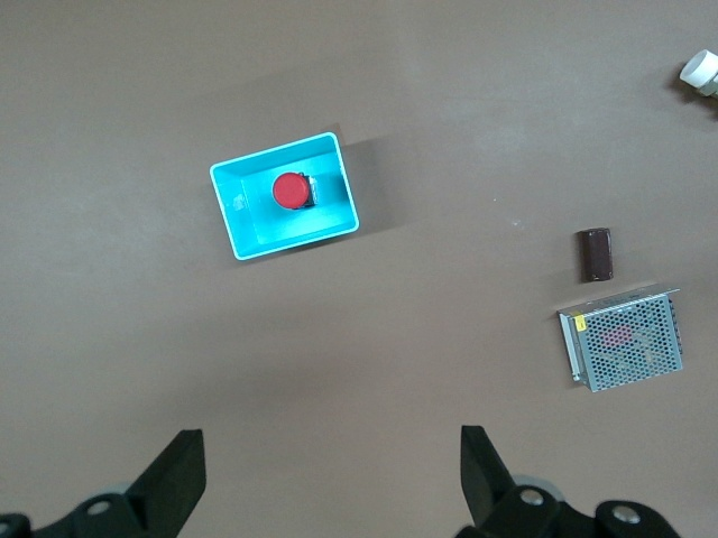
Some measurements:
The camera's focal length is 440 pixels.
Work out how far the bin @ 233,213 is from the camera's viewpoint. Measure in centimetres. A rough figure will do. 50 centimetres
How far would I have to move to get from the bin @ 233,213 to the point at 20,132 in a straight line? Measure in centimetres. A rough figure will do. 31 centimetres
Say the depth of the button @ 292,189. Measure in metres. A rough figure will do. 0.46 metres
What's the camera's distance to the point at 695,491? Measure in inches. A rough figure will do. 23 inches
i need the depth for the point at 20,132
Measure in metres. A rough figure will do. 0.55 metres
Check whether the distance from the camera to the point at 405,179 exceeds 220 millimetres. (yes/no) Yes
